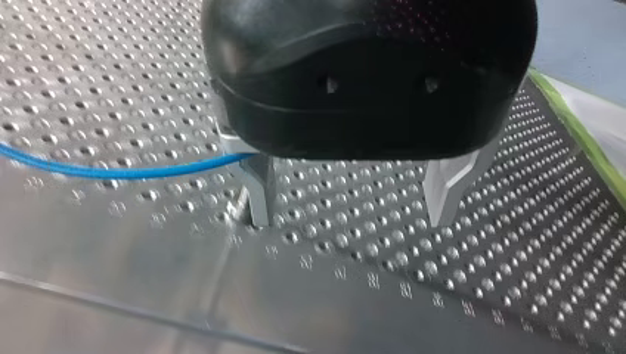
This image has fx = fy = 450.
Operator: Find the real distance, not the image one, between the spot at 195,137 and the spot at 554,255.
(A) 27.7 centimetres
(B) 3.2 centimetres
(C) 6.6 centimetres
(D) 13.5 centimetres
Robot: A
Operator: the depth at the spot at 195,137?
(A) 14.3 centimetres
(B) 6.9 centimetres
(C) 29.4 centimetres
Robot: C
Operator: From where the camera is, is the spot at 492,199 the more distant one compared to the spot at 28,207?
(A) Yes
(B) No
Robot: A
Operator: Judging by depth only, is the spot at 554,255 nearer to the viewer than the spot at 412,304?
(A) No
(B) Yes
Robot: A
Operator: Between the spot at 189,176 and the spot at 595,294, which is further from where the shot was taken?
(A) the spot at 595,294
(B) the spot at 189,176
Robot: A
